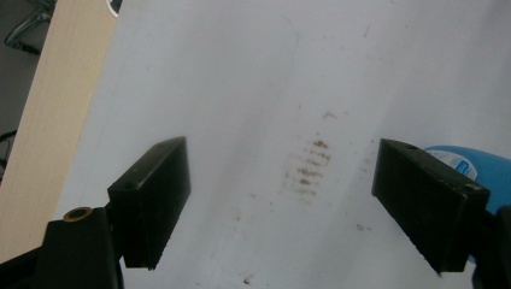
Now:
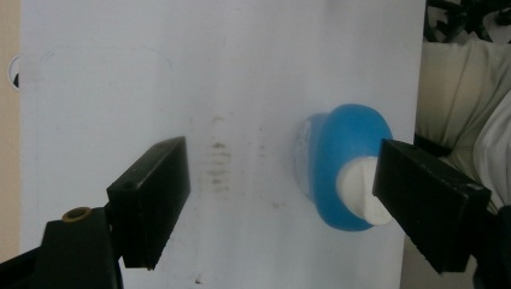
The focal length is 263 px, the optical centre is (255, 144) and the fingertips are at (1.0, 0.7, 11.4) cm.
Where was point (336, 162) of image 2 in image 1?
out of view
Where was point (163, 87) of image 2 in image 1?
[281, 61]
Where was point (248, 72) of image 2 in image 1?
[380, 74]
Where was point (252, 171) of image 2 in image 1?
[347, 183]
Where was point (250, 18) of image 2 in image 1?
[402, 16]
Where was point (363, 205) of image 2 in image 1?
out of view
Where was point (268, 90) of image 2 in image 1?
[394, 101]
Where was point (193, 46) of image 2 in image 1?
[330, 27]
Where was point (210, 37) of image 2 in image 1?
[352, 23]
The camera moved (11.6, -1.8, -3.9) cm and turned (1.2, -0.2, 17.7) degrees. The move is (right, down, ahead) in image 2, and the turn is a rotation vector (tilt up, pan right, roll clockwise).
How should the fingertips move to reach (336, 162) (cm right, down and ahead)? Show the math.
In image 1: out of view, so can't triangulate
Depth ≈ 15.8 cm
Right of the camera = (x - centre x) × depth / focal length = (336 - 255) × 15.8 / 263 = 4.9 cm
Down from the camera = (y - centre y) × depth / focal length = (162 - 144) × 15.8 / 263 = 1.1 cm
Offset = (right, down, depth) - fingertips = (4.9, 1.1, 15.8) - (1.0, 0.7, 11.4) = (3.9, 0.4, 4.4) cm
Would closing now pinch that exact spot? no
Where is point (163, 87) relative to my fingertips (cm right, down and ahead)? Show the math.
In image 1: (281, 61)
Lens distortion: small
Corrected for the turn = (281, 61) rotated by (-1.2, 0.2, -17.7) degrees = (256, 63)
Shift in x = 256 - 163 = 93 px
Pixels from centre = 256 - 255 = 1 px
Depth = (focal length × move right - pixels from centre × move ahead) / shift = (263 × 11.6 - 1 × (-3.9)) / 93 = (3050.8 - (-3.9)) / 93 = 3054.7 / 93 = 32.8 cm
Right of the camera ≈ -11.6 cm
Down from the camera ≈ -7.2 cm
Offset = (right, down, depth) - fingertips = (-11.6, -7.2, 32.8) - (1.0, 0.7, 11.4) = (-12.6, -7.9, 21.4) cm
Would closing now pinch that exact spot? no
